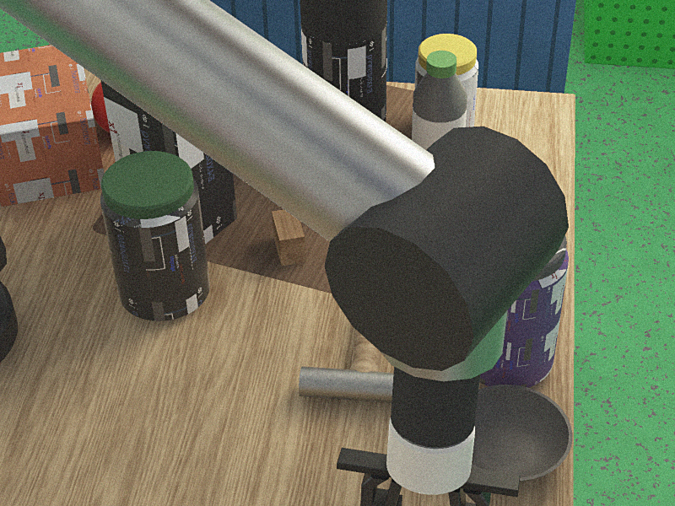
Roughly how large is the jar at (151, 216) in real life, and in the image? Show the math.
Real span ≈ 15.9 cm
Edges: (143, 152), (164, 319)
Apparent span = sqrt((164 - 143)^2 + (319 - 152)^2) = 168 px
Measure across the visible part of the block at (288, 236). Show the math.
Real span ≈ 2.9 cm
Edges: (274, 238), (304, 234)
Apparent span = sqrt((304 - 274)^2 + (238 - 234)^2) = 30 px
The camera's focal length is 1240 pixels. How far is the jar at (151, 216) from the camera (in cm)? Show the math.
Distance from the camera = focal length * real span / apparent span = 1240 * 15.9 / 168 = 117.4 cm
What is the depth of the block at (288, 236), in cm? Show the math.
Distance from the camera = focal length * real span / apparent span = 1240 * 2.9 / 30 = 119.9 cm
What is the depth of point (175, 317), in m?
1.171
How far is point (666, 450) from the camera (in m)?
2.018
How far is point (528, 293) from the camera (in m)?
1.017
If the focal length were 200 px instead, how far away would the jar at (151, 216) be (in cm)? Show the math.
Distance from the camera = focal length * real span / apparent span = 200 * 15.9 / 168 = 18.9 cm
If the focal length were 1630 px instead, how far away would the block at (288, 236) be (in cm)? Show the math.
Distance from the camera = focal length * real span / apparent span = 1630 * 2.9 / 30 = 157.6 cm
